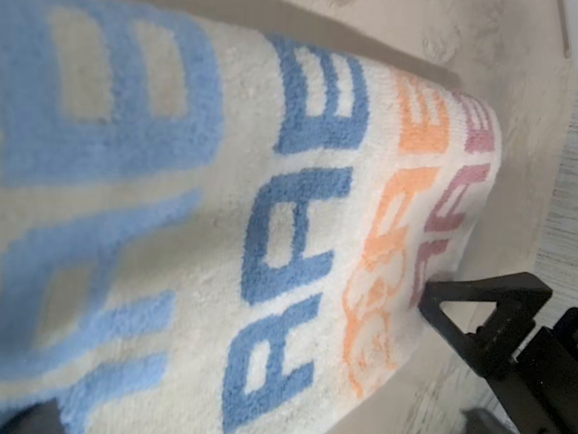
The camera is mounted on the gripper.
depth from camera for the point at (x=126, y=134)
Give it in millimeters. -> 78 millimeters
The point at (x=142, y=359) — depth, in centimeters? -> 10.3 centimeters
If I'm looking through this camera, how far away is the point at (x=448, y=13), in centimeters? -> 21.1 centimeters
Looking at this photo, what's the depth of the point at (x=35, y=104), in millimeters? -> 66 millimeters
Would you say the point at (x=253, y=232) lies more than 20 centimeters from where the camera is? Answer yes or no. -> no
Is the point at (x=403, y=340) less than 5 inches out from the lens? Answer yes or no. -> no
